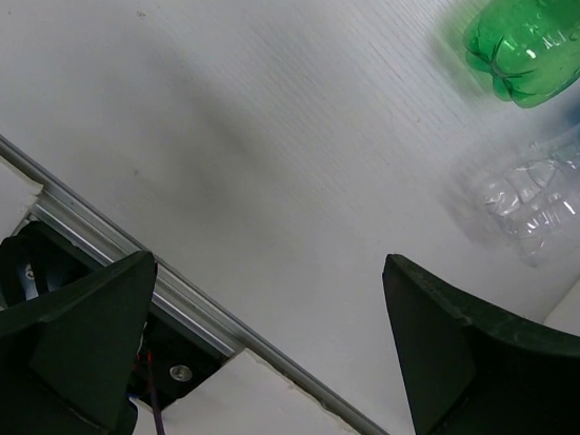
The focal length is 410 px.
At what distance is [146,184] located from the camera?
30.0 cm

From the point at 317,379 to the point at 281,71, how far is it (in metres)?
0.271

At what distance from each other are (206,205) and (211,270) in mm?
56

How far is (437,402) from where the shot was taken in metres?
0.100

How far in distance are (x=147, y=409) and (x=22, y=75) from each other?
1.028ft

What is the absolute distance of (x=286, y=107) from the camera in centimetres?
27.3

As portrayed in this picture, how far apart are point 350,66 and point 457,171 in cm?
10.4

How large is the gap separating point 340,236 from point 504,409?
243 millimetres

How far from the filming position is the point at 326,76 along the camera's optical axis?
0.866ft

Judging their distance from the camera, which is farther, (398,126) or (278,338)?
(278,338)

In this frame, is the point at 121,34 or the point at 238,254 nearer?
the point at 121,34

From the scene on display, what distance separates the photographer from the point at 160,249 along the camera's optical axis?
323 mm

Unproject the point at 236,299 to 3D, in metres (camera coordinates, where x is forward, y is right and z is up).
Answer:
(0.342, -0.045, -0.068)

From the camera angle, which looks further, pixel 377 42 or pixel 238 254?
pixel 238 254

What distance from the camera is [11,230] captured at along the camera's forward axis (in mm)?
312

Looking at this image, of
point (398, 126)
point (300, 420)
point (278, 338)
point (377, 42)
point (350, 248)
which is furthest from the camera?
point (300, 420)

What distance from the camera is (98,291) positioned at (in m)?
0.104

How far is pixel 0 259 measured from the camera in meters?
0.325

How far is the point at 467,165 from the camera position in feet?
0.941

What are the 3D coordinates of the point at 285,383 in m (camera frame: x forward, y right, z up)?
(0.376, -0.004, -0.152)

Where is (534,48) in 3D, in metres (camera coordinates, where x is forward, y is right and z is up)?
(0.209, 0.124, 0.085)

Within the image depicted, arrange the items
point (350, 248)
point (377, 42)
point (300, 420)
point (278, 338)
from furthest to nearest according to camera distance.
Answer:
point (300, 420) > point (278, 338) > point (350, 248) > point (377, 42)

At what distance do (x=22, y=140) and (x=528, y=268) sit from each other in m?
0.389
